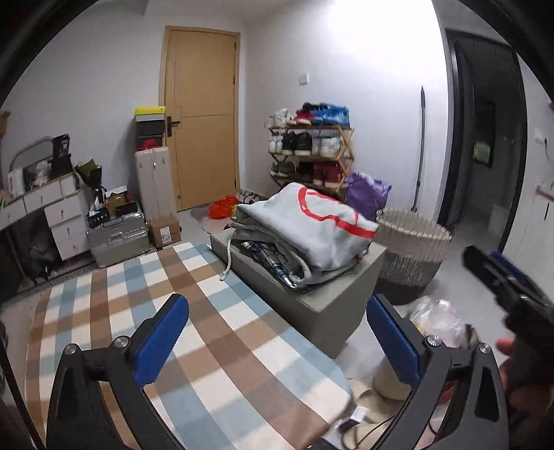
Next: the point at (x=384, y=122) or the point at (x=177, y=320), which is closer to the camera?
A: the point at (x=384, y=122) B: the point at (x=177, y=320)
B
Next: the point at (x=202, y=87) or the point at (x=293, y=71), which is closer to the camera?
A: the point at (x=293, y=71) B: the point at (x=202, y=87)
A
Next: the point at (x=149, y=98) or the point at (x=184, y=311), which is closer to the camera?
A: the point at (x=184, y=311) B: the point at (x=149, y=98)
A
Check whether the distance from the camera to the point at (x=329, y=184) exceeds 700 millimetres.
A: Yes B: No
A
